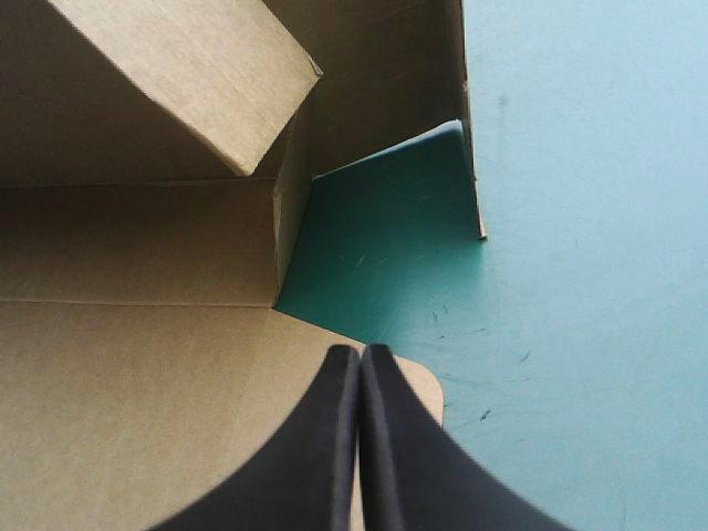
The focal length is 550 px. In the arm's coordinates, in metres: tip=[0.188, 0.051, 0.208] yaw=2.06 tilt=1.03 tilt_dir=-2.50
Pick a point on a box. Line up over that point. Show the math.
Box: at (134, 399)
Going straight down, the gripper lands at: (425, 511)
Offset right in the picture ≈ -0.148 m
Offset up in the picture ≈ 0.056 m
Picture right, in the arm's axes = (cos(yaw), sin(yaw)) = (cos(2.06), sin(2.06)) = (-0.470, 0.883)
Picture up, in the arm's axes = (-sin(yaw), cos(yaw)) = (-0.883, -0.470)
Move = offset right · picture right + offset up · picture up = -0.148 · (-0.470, 0.883) + 0.056 · (-0.883, -0.470) = (0.020, -0.157) m
New position = tip + move = (0.188, 0.051) + (0.020, -0.157) = (0.208, -0.106) m
Length of the move = √(0.020² + (-0.157)²) = 0.158 m
Lined up already (within 0.02 m)? 0.158 ≥ 0.02, so no
